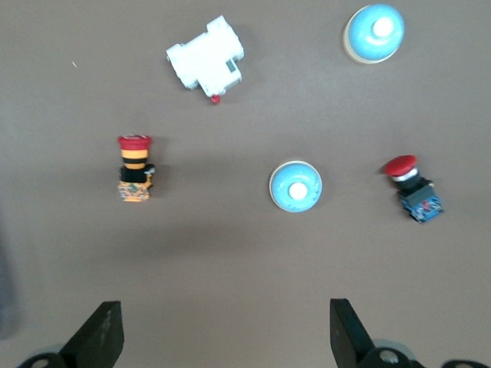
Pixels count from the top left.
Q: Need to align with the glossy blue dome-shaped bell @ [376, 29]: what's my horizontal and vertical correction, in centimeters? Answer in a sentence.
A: To face the glossy blue dome-shaped bell @ [376, 29] head-on, the hand should translate 15.0 centimeters to the right and 19.2 centimeters up.
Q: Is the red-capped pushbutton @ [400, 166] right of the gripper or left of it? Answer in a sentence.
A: Compared with the jaws, the red-capped pushbutton @ [400, 166] is off to the right.
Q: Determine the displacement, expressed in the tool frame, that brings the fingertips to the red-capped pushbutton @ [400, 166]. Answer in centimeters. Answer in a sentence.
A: The hand-frame displacement from the fingertips to the red-capped pushbutton @ [400, 166] is 19.0 centimeters to the right, 4.3 centimeters up and 25.4 centimeters forward.
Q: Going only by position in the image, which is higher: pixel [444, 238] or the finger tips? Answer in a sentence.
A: Pixel [444, 238] is higher in the image.
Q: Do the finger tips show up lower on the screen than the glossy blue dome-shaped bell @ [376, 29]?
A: Yes.
